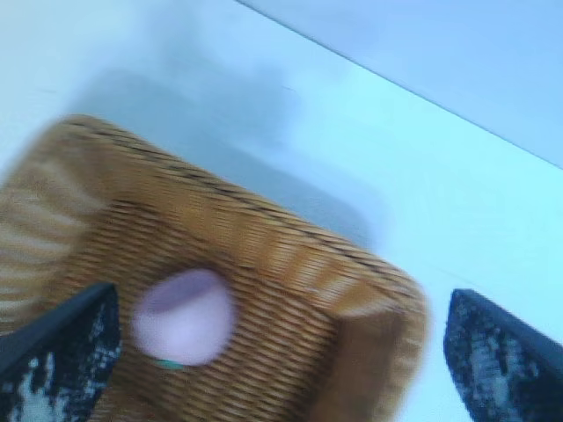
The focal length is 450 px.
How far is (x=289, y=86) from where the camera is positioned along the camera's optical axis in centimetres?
40.2

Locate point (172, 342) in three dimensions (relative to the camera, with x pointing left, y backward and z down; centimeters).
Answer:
(7.6, -30.8, 9.6)

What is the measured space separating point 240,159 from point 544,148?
0.25 metres

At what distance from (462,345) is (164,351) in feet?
0.80

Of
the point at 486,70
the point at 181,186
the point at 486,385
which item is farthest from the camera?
the point at 486,70

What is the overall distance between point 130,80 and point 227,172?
0.12 meters

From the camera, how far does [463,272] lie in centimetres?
35.4

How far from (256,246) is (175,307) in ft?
0.23

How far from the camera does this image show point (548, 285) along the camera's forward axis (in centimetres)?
35.0

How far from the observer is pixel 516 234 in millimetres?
359

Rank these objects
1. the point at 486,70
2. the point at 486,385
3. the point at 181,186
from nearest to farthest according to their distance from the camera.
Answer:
the point at 486,385 < the point at 181,186 < the point at 486,70

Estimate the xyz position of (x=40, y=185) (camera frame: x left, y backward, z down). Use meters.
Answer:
(0.159, -0.296, -0.010)

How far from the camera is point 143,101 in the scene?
39.5cm

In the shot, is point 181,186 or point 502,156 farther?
point 502,156

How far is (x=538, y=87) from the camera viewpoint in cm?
34.2

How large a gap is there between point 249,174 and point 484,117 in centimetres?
20.4

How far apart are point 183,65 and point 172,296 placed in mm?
206

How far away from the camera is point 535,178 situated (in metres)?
0.37

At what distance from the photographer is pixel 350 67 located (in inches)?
16.01

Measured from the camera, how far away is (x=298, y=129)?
1.285 ft

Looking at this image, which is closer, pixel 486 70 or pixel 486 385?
pixel 486 385

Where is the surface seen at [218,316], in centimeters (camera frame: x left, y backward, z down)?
(4.7, -32.6, 8.3)
